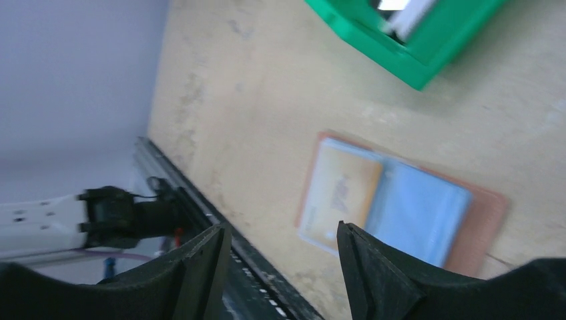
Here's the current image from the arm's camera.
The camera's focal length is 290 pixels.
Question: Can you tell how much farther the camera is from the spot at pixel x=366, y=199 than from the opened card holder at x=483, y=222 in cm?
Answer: 4.9 cm behind.

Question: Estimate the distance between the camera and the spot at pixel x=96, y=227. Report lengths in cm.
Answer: I'd say 39.7 cm.

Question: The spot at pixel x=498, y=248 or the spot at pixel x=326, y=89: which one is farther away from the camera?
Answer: The spot at pixel x=326, y=89 sits farther back.

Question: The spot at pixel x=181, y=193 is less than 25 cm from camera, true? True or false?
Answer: false

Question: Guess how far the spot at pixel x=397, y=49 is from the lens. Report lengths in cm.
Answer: 18.2 cm.

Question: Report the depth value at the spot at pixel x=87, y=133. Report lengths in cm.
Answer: That's 63.2 cm.

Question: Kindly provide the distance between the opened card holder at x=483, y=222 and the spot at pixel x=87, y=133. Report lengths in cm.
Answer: Approximately 73.1 cm.

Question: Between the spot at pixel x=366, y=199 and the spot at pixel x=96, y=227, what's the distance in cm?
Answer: Close to 37.1 cm.

